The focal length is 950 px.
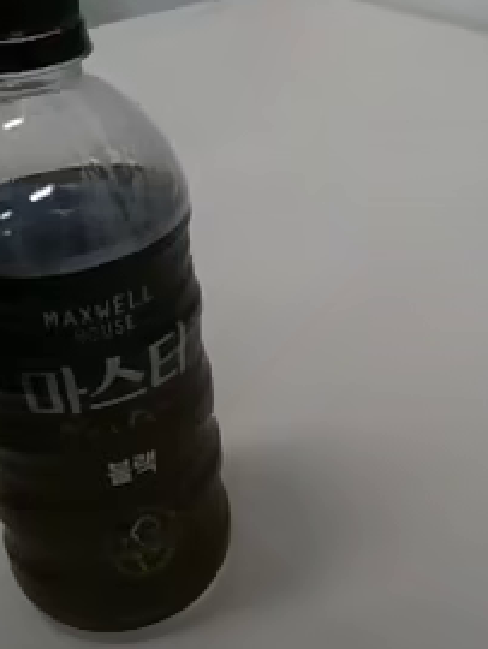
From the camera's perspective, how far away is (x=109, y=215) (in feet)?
0.705

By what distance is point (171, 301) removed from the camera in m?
0.234

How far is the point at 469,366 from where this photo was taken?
1.243 ft

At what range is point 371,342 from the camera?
15.74 inches

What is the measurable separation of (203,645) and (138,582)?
2.7 centimetres

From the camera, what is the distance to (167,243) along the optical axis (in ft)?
0.743

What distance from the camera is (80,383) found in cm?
22.6

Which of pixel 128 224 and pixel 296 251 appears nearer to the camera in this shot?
pixel 128 224

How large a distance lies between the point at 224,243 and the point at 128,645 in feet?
0.846

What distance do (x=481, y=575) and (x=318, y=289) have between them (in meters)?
0.181

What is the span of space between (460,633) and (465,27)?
2.138ft

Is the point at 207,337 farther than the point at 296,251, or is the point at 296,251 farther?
the point at 296,251

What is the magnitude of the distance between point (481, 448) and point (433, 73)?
0.442m

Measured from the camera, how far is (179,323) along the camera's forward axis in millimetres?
238

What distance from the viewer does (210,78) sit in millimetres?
754

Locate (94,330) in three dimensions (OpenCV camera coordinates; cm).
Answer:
(-3.5, 0.1, 22.1)

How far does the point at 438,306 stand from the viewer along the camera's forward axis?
41.9 centimetres

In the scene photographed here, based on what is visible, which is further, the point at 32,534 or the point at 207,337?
the point at 207,337

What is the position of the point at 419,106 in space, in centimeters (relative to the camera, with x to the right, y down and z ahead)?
(11.8, -14.9, 64.7)

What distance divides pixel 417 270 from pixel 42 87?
0.884 feet

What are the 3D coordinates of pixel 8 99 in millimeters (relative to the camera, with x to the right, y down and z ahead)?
(-54, -52, 212)

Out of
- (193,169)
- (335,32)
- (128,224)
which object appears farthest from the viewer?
(335,32)

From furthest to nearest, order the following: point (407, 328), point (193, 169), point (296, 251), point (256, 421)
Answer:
point (193, 169)
point (296, 251)
point (407, 328)
point (256, 421)
